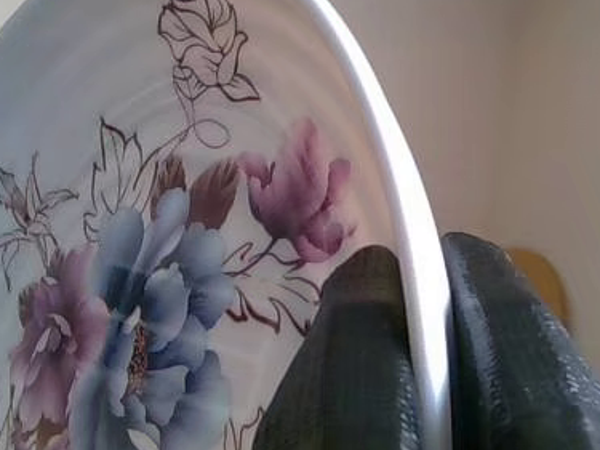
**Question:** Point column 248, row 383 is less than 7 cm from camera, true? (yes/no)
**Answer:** No.

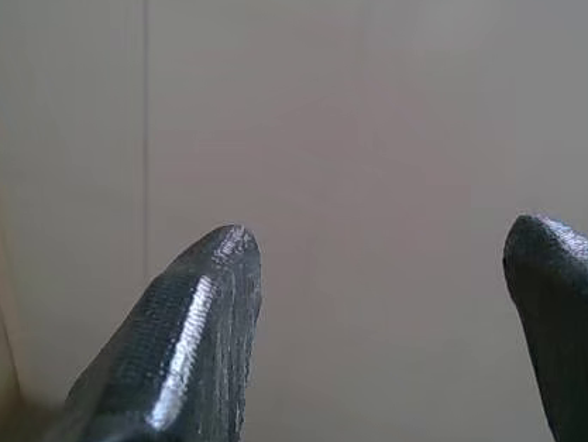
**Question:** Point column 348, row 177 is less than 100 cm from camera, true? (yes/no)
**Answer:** Yes.

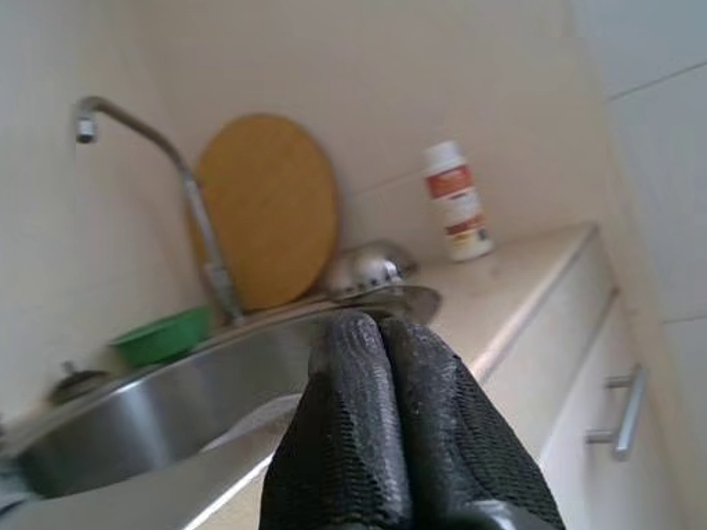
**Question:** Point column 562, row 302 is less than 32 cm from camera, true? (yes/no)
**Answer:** No.

